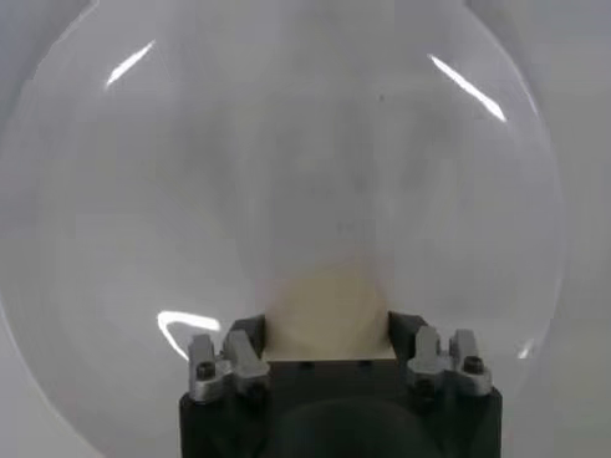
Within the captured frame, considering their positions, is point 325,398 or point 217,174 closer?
point 325,398

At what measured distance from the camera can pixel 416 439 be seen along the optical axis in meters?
0.12

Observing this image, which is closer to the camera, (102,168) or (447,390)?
(447,390)

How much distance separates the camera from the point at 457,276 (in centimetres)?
25.2

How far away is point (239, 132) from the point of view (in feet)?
0.81

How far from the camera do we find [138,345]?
23.6cm

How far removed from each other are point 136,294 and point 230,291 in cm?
5.4

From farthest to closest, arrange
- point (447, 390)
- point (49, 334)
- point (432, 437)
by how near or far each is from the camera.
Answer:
1. point (49, 334)
2. point (447, 390)
3. point (432, 437)

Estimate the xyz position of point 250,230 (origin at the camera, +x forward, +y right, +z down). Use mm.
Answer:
(246, -32, 1)

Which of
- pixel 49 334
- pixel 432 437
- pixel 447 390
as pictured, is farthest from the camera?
pixel 49 334

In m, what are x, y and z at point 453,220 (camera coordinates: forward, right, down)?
(0.253, 0.092, -0.005)

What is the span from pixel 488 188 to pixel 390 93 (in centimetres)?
8.5

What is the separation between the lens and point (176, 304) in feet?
0.79

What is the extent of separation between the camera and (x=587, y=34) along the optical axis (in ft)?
0.87

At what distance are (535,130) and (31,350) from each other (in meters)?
0.32

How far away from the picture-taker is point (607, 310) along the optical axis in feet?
0.86

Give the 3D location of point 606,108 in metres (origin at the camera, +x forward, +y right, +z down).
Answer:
(0.265, 0.200, -0.080)

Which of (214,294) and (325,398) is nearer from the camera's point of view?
(325,398)

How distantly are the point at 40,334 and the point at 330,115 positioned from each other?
0.21m

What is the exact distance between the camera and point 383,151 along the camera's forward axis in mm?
251

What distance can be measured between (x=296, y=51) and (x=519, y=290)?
0.20 m

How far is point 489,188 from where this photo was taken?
25.3 cm

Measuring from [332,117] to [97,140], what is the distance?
13.5cm
